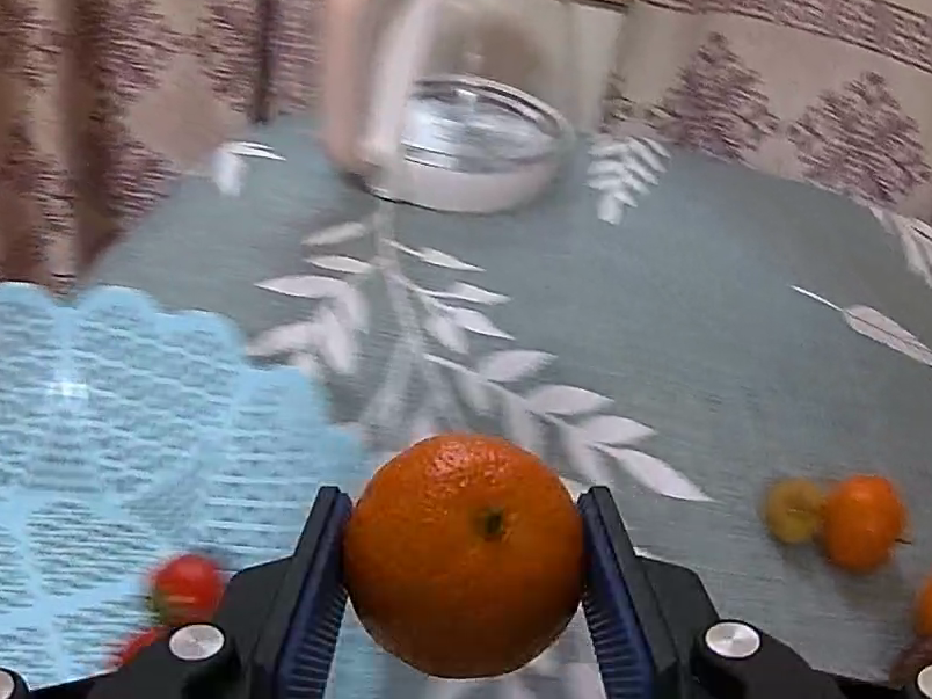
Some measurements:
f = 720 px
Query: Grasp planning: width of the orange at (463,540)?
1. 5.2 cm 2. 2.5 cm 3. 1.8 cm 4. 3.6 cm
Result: 4
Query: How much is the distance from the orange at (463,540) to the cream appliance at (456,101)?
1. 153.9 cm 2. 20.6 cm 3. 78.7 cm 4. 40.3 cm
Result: 4
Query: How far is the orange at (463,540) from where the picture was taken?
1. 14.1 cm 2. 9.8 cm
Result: 2
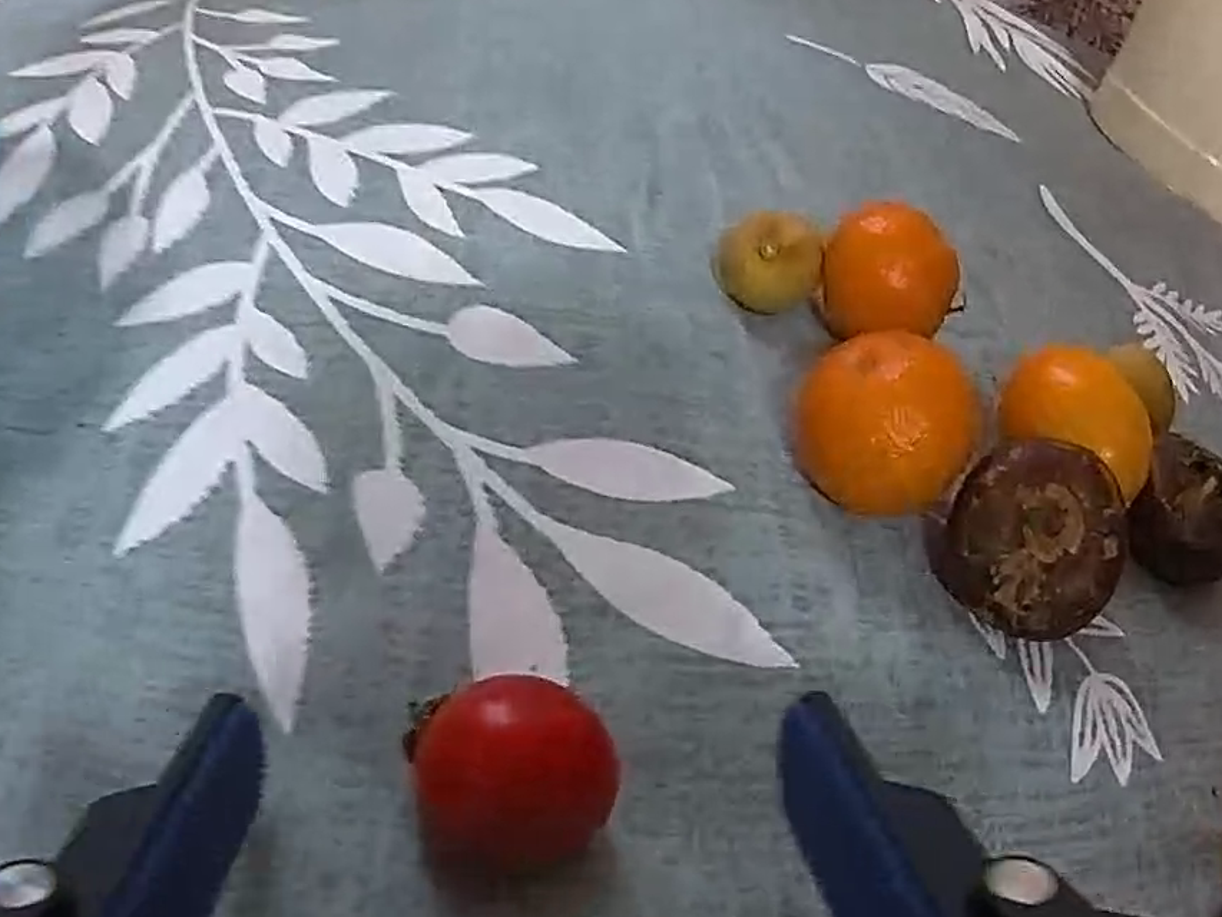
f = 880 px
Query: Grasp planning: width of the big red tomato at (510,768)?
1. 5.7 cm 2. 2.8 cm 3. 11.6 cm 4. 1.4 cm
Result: 2
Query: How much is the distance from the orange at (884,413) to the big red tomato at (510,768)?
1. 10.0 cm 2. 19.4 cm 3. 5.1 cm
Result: 1
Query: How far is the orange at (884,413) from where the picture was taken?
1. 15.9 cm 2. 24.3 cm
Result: 1
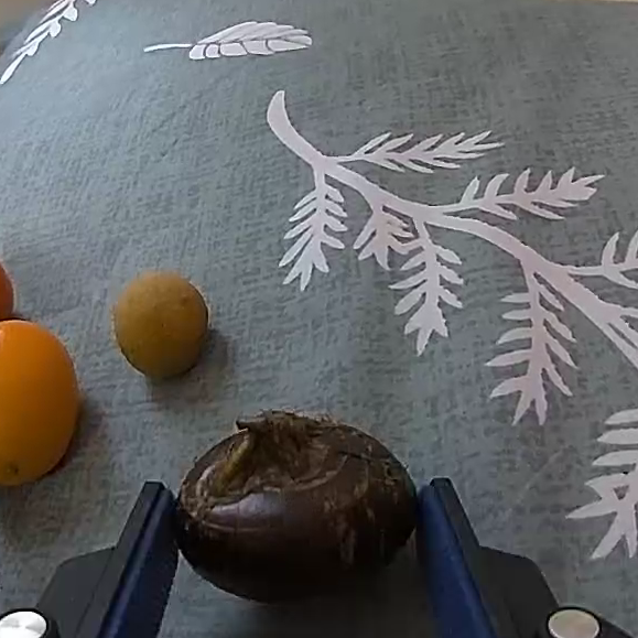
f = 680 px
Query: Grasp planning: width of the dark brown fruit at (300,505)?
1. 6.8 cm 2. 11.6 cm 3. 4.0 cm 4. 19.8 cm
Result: 3
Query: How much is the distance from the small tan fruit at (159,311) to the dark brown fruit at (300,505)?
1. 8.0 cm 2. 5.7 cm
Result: 1
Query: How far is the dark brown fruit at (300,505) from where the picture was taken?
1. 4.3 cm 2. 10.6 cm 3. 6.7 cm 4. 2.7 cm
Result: 2
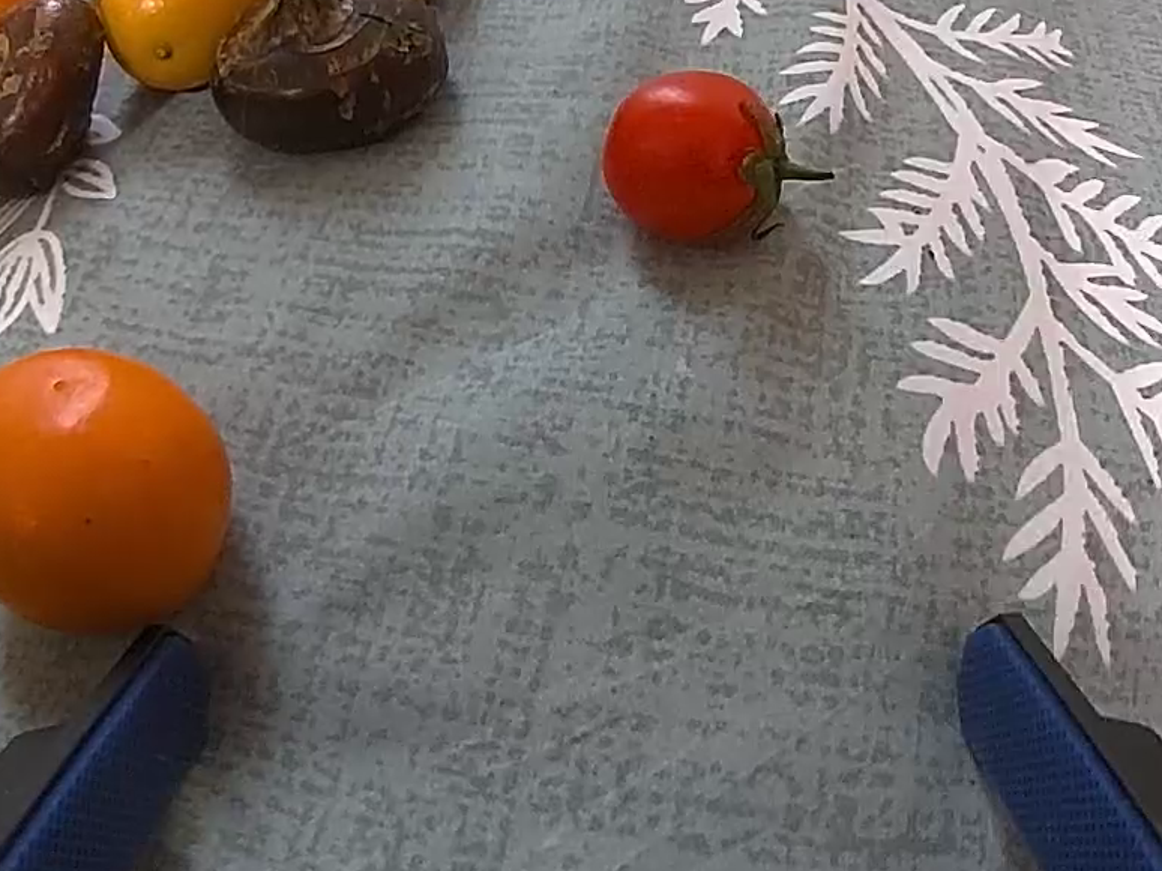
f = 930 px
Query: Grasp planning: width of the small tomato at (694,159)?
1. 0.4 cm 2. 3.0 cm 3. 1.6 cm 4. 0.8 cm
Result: 2
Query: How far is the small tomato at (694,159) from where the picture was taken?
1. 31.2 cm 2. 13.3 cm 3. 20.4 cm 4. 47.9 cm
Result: 2
